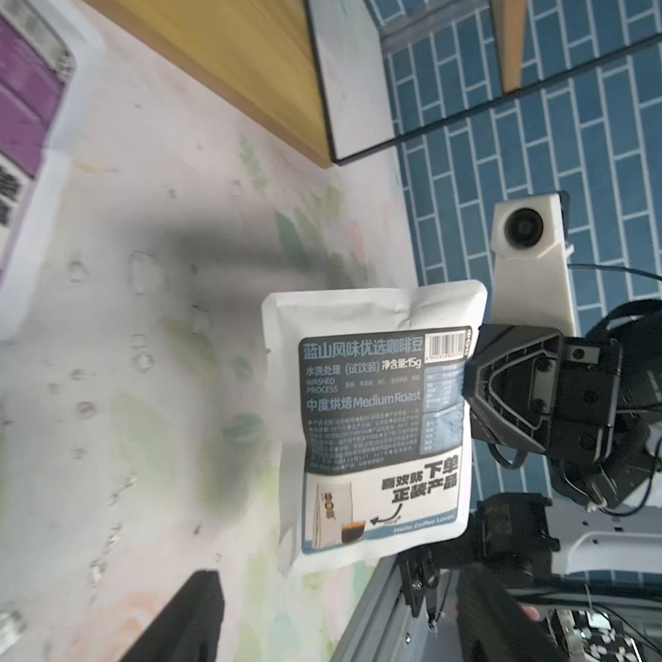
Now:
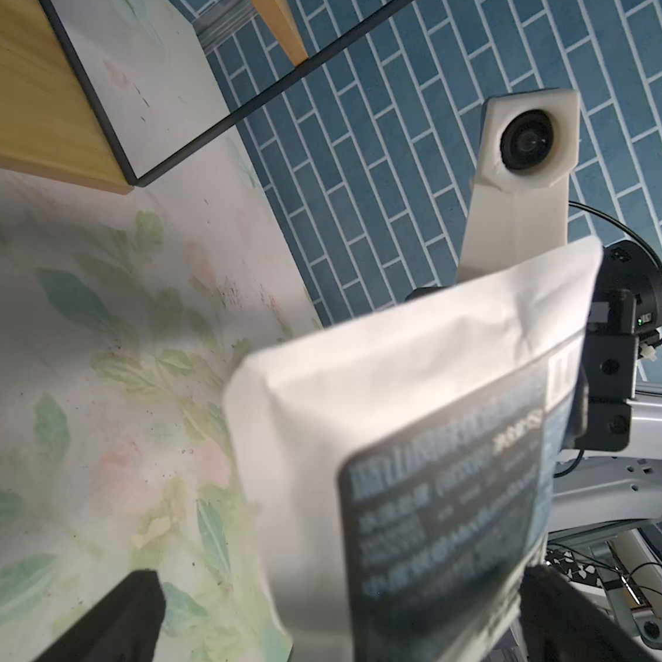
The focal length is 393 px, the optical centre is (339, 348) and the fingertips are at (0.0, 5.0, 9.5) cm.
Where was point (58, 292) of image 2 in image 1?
[284, 233]
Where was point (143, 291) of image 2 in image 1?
[324, 250]
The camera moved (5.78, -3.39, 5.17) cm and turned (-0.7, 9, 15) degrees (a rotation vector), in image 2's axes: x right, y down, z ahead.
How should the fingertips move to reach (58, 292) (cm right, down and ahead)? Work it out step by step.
In image 1: (284, 233)
Lens distortion: small
Without the rotation = (284, 233) rotated by (0.7, -9, -15) degrees = (189, 250)
Disparity in x = 189 - 58 = 131 px
Pixels from centre = 189 - 339 = -150 px
Depth = (focal length * move right - pixels from centre * move ahead) / disparity = (393 * 5.78 - (-150) * 5.17) / 131 = (2271.54 - (-775.5)) / 131 = 3047.04 / 131 = 23.3 cm
Right of the camera = (x - centre x) * depth / focal length = (58 - 339) * 23.3 / 393 = -16.7 cm
Down from the camera = (y - centre y) * depth / focal length = (292 - 348) * 23.3 / 393 = -3.3 cm
Offset = (right, down, depth) - fingertips = (-16.7, -3.3, 23.3) - (0.0, 5.0, 9.5) = (-16.7, -8.3, 13.8) cm
Between the fingers? no
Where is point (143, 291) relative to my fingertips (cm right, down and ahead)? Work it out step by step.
In image 1: (324, 250)
Lens distortion: small
Without the rotation = (324, 250) rotated by (0.7, -9, -15) degrees = (235, 258)
Disparity in x = 235 - 143 = 92 px
Pixels from centre = 235 - 339 = -104 px
Depth = (focal length * move right - pixels from centre * move ahead) / disparity = (393 * 5.78 - (-104) * 5.17) / 92 = (2271.54 - (-537.68)) / 92 = 2809.22 / 92 = 30.5 cm
Right of the camera: about -15.1 cm
Down from the camera: about -4.2 cm
Offset = (right, down, depth) - fingertips = (-15.1, -4.2, 30.5) - (0.0, 5.0, 9.5) = (-15.1, -9.2, 21.0) cm
Between the fingers? no
